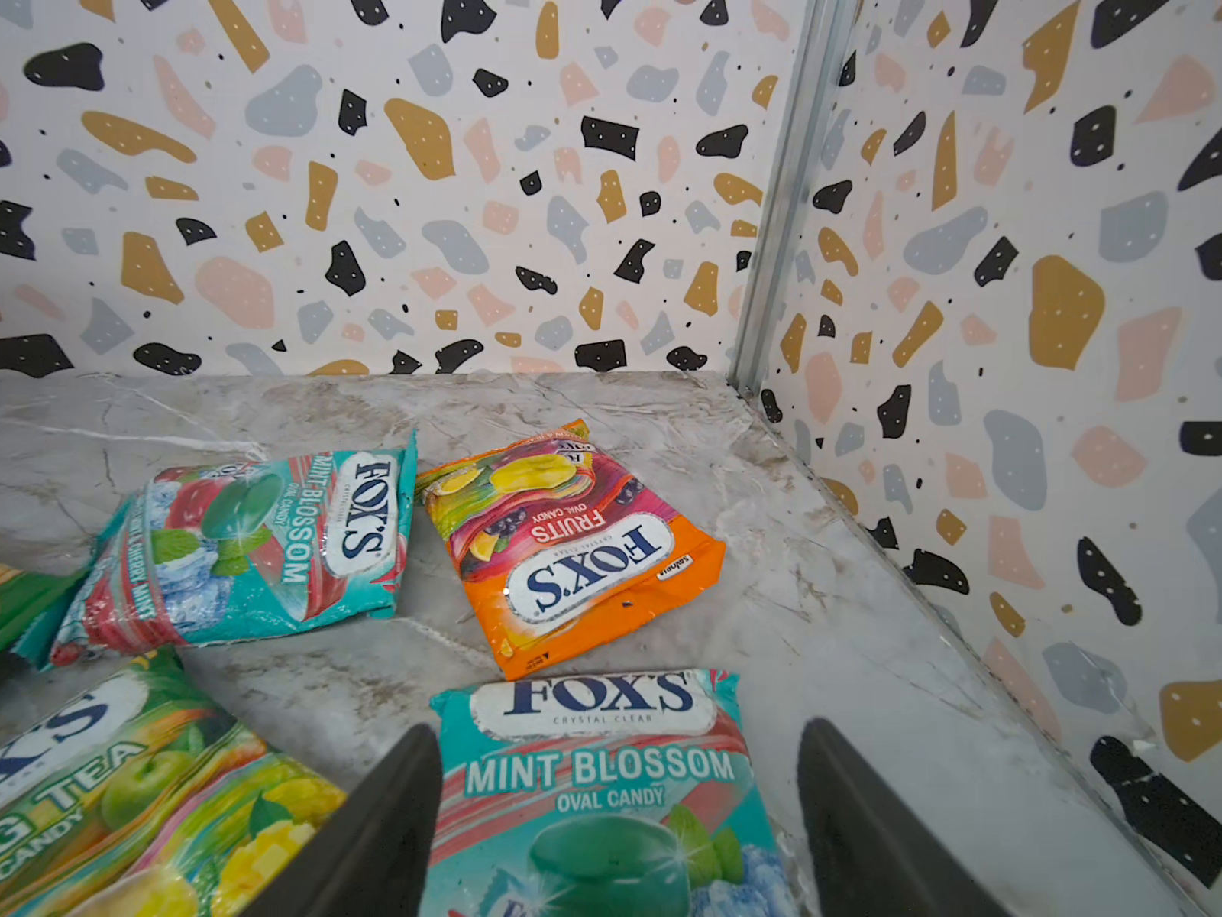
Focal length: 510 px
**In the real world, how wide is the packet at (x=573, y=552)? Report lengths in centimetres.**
roughly 11.8 centimetres

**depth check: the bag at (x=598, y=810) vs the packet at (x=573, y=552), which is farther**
the packet

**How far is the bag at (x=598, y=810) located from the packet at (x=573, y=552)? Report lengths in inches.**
roughly 4.6 inches

